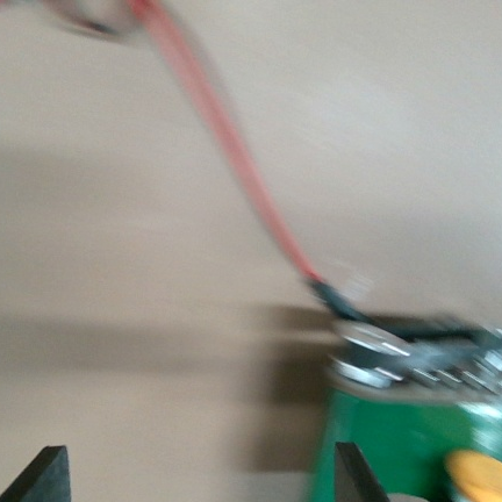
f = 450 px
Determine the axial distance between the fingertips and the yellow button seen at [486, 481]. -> Approximately 0.059 metres.
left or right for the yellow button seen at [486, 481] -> Confirmed: right.
